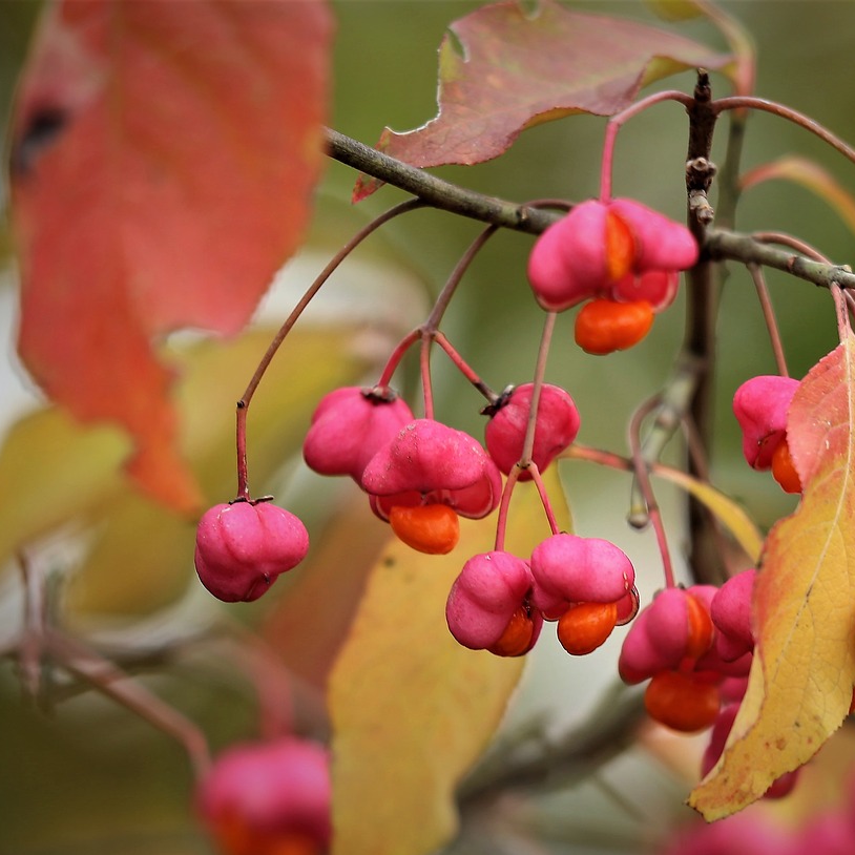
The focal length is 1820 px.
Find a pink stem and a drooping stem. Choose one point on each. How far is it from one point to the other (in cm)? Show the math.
Pink stem: at (769, 317), depth ≈ 14.8 cm
Drooping stem: at (288, 327), depth ≈ 13.8 cm
Gap across the image ≈ 3.8 cm
Depth gap = 14.8 - 13.8 = 1.0 cm
Distance = √(gap across the image² + depth gap²) = √(3.8² + 1.0²) = 3.9 cm
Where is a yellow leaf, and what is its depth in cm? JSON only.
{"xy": [811, 583], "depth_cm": 12.7}
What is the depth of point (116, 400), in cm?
11.8
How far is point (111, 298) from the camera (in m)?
0.12
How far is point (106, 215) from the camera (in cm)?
11.7
